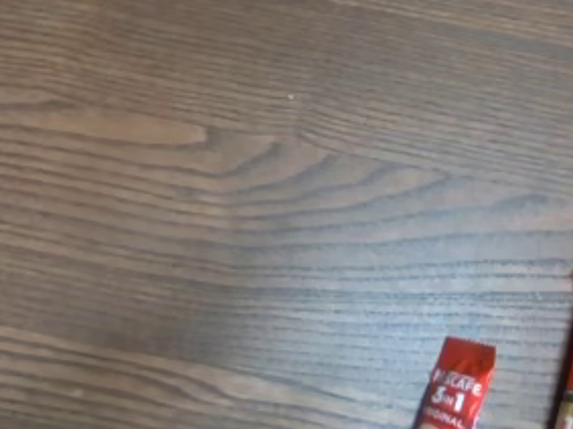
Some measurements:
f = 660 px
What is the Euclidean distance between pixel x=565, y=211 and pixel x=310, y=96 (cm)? Close to 15.2 cm.
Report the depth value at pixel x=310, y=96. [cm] 36.2 cm from the camera.
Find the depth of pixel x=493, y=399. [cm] I'd estimate 32.7 cm.
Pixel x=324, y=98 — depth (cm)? Depth: 36.2 cm.
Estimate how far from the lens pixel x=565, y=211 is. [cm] 35.0 cm, roughly.
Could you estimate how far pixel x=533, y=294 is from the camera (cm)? About 34.0 cm from the camera.
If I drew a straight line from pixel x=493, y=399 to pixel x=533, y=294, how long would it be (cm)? It comes to 5.9 cm.
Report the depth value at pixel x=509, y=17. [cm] It's roughly 37.7 cm from the lens.
